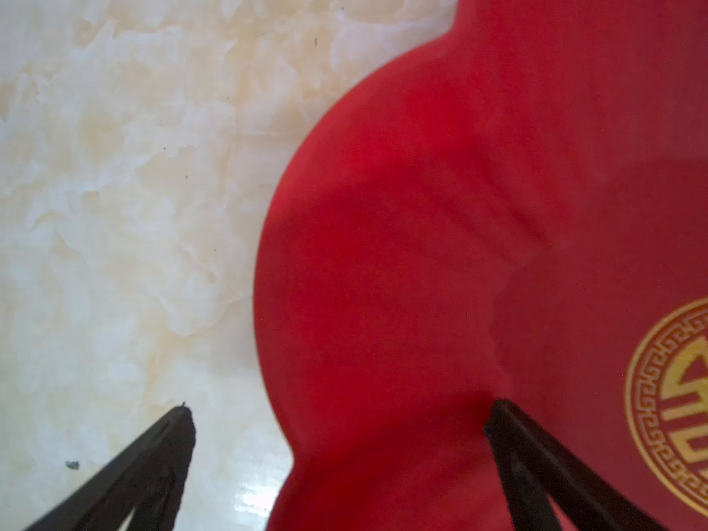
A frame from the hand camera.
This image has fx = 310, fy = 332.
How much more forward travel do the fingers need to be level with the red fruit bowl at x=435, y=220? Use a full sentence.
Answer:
The forward distance from the fingertips along the gripper's axis to the red fruit bowl at x=435, y=220 is 32 mm.
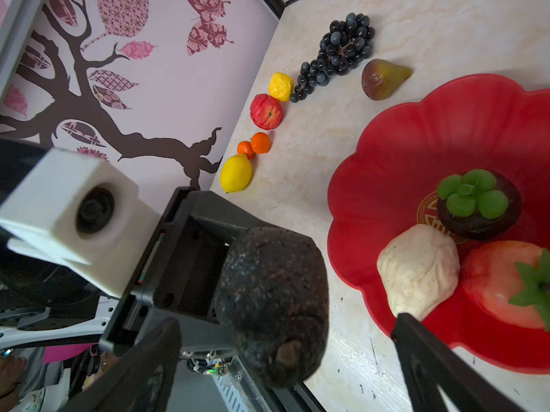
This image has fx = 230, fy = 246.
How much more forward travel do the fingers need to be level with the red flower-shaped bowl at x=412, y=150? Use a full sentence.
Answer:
The forward distance from the fingertips along the gripper's axis to the red flower-shaped bowl at x=412, y=150 is 225 mm.
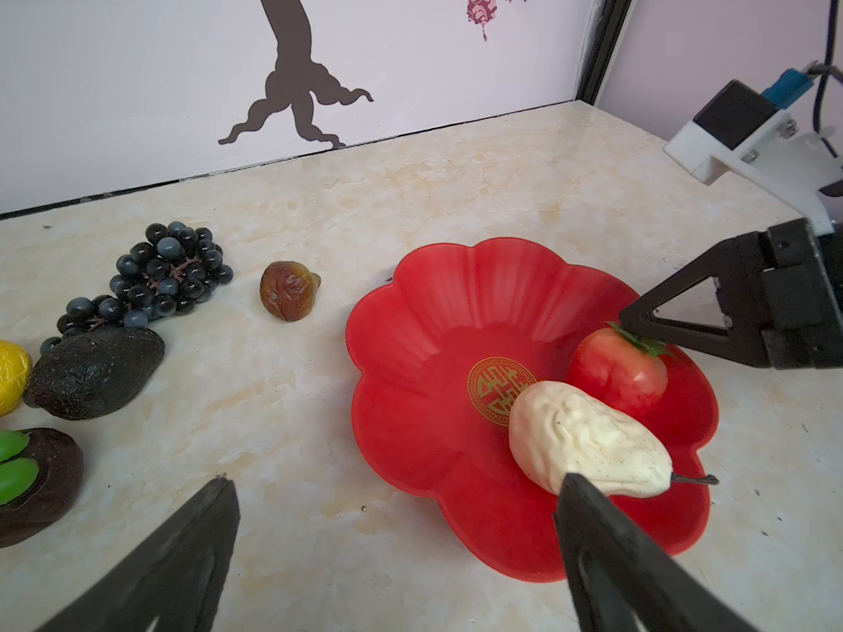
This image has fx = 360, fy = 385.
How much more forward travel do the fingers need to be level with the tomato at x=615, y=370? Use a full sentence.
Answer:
The forward distance from the fingertips along the gripper's axis to the tomato at x=615, y=370 is 139 mm.
